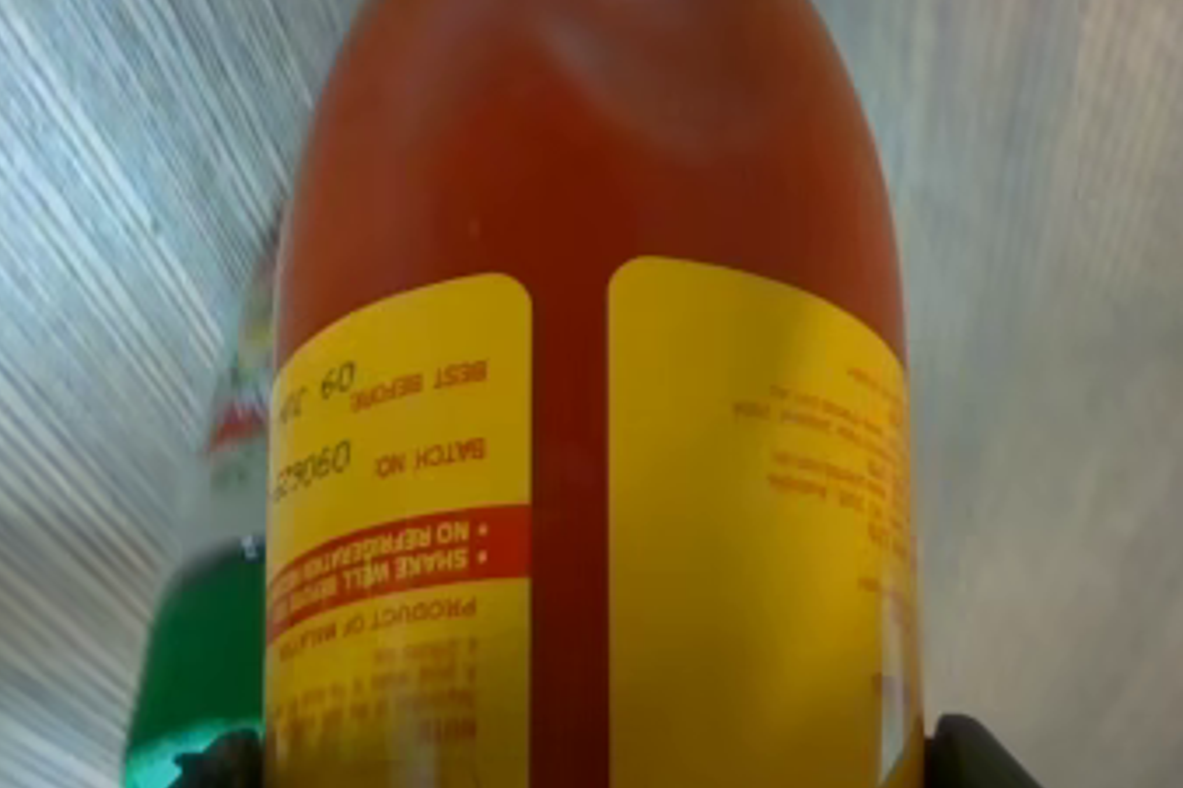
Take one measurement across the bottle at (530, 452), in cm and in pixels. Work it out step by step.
Actual size ≈ 5.3 cm
Opposite edges: (274, 454), (908, 450)
Apparent size = sqrt((908 - 274)^2 + (454 - 450)^2) = 634 px
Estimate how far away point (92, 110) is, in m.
0.162
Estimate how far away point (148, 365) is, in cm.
20.9
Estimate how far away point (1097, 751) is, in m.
0.377
